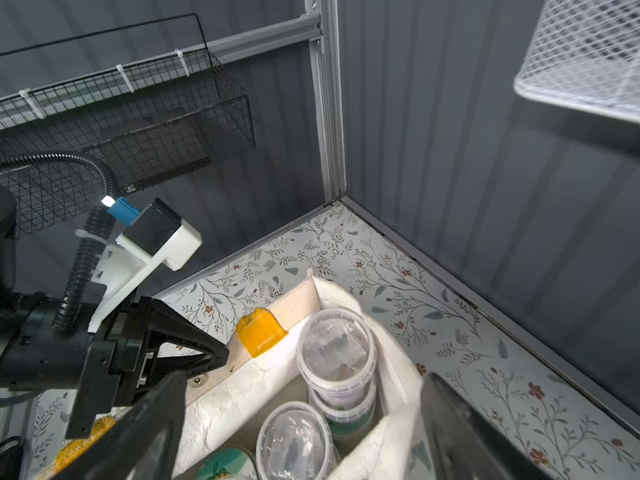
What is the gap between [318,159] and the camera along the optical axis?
2.364 ft

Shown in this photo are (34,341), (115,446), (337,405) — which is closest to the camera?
(115,446)

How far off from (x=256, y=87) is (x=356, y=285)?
1.399ft

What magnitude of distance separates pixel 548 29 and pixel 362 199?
56.5 centimetres

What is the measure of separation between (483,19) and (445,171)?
0.202 meters

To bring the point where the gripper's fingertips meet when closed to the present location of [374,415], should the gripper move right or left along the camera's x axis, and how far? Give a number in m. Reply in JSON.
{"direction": "right", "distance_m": 0.056}

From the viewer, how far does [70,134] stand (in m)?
0.415

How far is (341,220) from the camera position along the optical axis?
2.223ft

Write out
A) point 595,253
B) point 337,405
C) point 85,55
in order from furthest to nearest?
point 85,55 → point 595,253 → point 337,405

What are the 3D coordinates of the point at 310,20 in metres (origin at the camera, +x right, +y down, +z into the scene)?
(-0.020, -0.403, 0.525)

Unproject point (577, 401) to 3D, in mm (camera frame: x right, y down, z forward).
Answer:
(337, 198, 373)

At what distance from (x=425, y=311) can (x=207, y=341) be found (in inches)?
15.03

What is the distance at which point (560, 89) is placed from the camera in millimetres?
196

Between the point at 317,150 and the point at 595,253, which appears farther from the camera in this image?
the point at 317,150

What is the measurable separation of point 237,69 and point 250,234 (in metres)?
0.349

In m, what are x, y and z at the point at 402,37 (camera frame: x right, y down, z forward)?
(0.132, -0.308, 0.440)

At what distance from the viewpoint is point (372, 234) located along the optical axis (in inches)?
24.89

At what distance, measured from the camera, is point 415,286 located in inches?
20.47

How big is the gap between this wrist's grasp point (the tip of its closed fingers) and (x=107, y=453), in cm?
5.8

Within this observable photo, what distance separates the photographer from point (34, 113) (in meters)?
0.377

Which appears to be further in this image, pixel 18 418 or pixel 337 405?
pixel 18 418

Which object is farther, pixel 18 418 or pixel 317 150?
pixel 317 150

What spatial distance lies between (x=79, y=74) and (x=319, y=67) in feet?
1.425

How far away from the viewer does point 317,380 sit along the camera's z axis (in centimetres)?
21.2

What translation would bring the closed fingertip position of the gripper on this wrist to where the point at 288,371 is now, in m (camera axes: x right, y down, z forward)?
(-0.028, 0.070, 0.169)

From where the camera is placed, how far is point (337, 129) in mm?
689

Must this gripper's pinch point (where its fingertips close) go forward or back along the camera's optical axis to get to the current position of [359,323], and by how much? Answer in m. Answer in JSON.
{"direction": "forward", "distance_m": 0.137}
